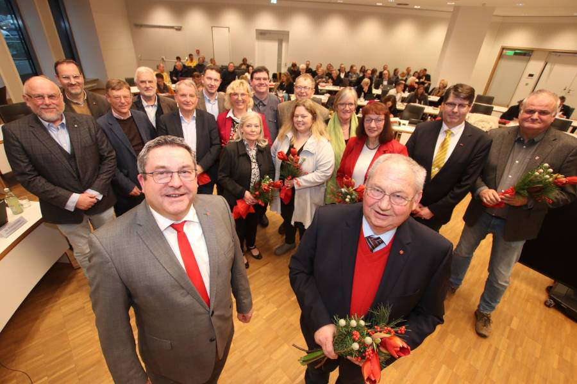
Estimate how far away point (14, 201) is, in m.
2.60
